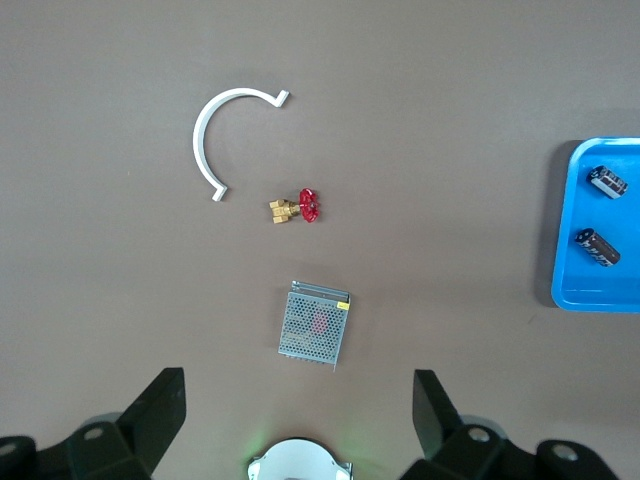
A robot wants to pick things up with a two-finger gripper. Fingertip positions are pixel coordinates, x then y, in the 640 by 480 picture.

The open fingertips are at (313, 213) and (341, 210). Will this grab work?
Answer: No

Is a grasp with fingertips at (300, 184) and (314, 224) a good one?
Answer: Yes

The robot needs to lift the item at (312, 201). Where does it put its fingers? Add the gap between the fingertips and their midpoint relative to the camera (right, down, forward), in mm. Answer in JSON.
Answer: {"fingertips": [[296, 206], [323, 201]], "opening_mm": 43, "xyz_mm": [-21, -62, 607]}

